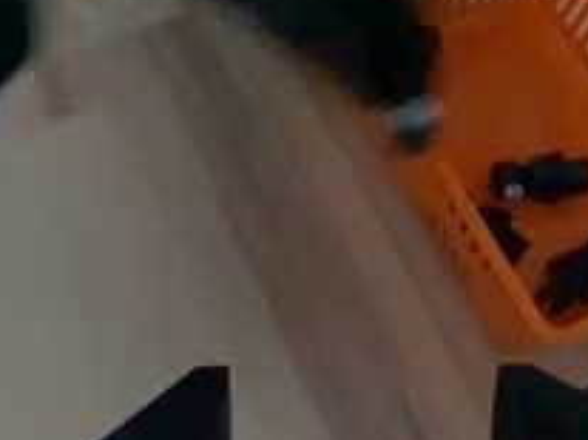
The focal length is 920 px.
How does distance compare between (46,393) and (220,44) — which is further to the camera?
(220,44)

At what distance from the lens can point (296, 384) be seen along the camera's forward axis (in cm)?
29.9

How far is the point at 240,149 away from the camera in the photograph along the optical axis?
1.106ft

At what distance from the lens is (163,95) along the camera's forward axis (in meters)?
0.345

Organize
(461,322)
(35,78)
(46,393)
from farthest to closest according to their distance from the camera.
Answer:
(35,78) → (461,322) → (46,393)

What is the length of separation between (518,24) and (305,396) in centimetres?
17.3

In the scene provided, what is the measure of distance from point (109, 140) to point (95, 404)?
9.8 cm

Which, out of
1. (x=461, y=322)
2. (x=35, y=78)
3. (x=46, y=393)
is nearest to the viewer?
(x=46, y=393)

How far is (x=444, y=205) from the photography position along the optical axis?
0.286 meters

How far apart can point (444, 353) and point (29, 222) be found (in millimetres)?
148

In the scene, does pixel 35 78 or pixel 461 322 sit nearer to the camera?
pixel 461 322

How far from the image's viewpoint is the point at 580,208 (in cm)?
33.4

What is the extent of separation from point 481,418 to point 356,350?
0.046m

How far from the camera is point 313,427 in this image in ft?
0.963

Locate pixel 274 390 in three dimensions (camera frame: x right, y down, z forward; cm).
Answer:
(-0.7, 5.5, 29.8)

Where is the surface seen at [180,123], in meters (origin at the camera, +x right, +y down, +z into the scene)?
(-0.042, -0.035, 0.340)

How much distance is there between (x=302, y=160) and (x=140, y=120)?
0.201ft

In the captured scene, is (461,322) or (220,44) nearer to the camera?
(461,322)

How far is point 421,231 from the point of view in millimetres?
328

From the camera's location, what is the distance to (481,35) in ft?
1.196

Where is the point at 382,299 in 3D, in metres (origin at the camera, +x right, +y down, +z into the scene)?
(0.030, 0.027, 0.315)

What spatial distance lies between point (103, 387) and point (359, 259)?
0.317 feet

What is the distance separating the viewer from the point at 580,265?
314 mm
